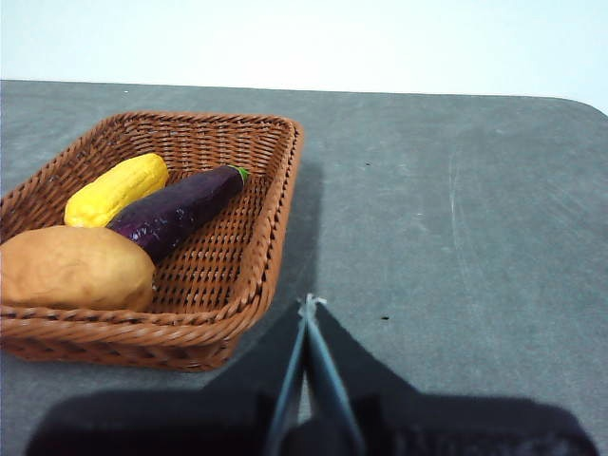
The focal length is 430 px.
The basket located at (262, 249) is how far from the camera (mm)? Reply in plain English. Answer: In camera coordinates, the basket located at (262, 249) has a depth of 247 mm.
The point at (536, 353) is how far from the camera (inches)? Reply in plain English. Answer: The point at (536, 353) appears at a camera distance of 10.6 in.
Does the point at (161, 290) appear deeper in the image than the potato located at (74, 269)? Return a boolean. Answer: true
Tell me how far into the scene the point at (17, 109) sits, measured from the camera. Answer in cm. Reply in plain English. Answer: Seen from the camera, the point at (17, 109) lies at a depth of 60.2 cm.
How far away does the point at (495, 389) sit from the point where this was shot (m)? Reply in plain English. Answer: Relative to the camera, the point at (495, 389) sits at a depth of 0.248 m.
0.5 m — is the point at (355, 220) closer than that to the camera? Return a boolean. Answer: true
